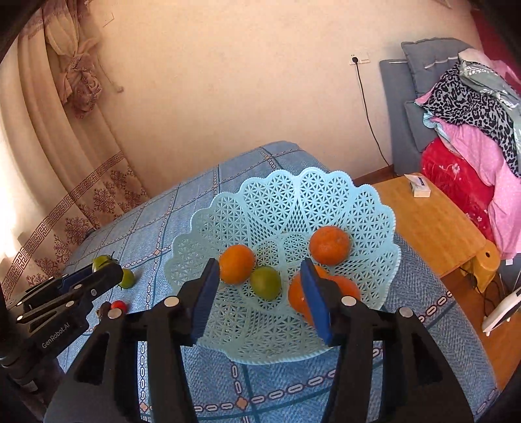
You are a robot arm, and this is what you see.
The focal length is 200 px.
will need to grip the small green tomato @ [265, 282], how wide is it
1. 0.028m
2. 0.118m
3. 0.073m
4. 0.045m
1.
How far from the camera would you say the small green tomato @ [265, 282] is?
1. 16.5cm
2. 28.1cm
1.
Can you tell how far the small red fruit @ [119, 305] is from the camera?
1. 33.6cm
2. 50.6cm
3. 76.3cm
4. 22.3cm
4.
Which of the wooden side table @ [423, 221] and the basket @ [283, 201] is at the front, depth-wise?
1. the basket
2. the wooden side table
1.
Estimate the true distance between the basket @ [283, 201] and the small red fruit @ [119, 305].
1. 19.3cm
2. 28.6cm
2.
